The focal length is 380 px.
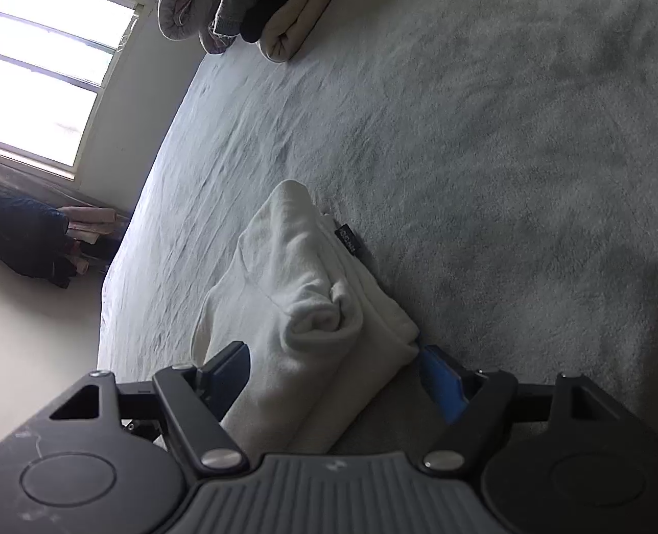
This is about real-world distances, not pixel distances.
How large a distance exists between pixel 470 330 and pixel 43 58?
9.982 feet

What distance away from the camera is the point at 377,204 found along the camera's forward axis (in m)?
0.21

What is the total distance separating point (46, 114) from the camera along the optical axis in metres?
2.04

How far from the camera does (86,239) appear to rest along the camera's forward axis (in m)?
2.32

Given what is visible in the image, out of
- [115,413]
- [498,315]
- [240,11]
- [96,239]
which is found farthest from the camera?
[96,239]

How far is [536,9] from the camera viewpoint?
0.14 metres

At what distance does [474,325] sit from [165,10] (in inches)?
42.54

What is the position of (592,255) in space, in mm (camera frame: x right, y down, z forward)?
(89, -3, 107)

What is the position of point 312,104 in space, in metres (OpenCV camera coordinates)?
(-0.015, -0.149, 0.326)

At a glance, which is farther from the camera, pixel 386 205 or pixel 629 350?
pixel 386 205

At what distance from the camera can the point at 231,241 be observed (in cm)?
39.0

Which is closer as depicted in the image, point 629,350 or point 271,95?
point 629,350

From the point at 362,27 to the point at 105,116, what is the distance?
2.58 metres

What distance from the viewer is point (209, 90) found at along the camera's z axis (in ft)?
2.84

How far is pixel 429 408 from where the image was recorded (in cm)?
14.1

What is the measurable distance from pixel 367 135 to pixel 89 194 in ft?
9.38

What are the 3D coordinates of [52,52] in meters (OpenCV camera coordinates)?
(-1.951, -1.491, 1.813)

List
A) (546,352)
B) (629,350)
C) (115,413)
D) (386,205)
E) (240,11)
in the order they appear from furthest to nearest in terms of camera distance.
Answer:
(240,11)
(386,205)
(546,352)
(629,350)
(115,413)

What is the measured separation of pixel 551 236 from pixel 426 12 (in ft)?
0.64

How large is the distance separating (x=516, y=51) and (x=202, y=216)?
466mm

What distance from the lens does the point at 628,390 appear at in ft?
0.28

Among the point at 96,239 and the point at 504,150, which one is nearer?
the point at 504,150

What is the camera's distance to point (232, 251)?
0.38 metres
